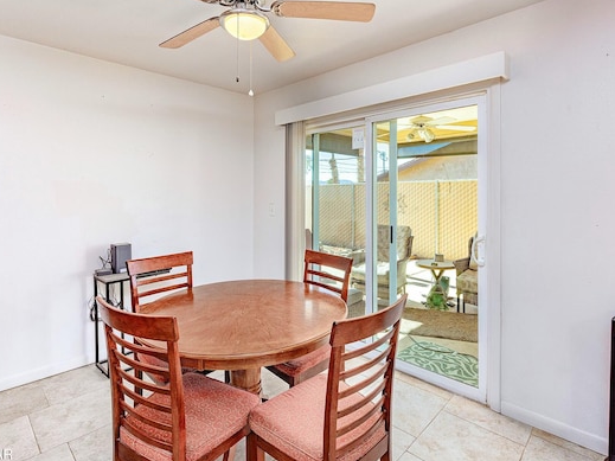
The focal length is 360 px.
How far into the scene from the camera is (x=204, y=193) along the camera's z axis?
355cm

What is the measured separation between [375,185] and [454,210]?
0.67 m

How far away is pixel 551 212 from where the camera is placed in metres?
2.01

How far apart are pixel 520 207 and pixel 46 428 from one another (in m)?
3.07

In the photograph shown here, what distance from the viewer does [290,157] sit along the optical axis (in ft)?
11.3

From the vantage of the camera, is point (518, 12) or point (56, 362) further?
point (56, 362)

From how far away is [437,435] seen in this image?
2033 mm

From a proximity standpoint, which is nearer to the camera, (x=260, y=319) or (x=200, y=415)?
(x=200, y=415)

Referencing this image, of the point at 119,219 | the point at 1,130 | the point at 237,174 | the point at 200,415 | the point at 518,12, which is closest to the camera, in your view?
the point at 200,415

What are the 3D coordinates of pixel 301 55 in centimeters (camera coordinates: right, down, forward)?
(-5, -136, 273)

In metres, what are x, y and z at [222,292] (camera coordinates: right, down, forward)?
(-0.53, 0.38, 2.20)

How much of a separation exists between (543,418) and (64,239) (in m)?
3.45

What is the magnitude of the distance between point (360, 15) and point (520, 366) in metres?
2.15

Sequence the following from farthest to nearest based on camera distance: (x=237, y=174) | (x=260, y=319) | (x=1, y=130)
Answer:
(x=237, y=174) > (x=1, y=130) > (x=260, y=319)

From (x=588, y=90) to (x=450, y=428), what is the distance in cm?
200

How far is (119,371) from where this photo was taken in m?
1.29

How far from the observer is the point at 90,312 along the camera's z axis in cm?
288

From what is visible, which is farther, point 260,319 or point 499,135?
point 499,135

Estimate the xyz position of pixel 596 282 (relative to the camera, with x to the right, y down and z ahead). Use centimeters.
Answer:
(153, 27, 189)

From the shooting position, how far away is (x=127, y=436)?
4.41ft

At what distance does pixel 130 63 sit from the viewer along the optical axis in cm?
292

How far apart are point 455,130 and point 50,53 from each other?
2998 millimetres

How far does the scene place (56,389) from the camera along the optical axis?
2519mm
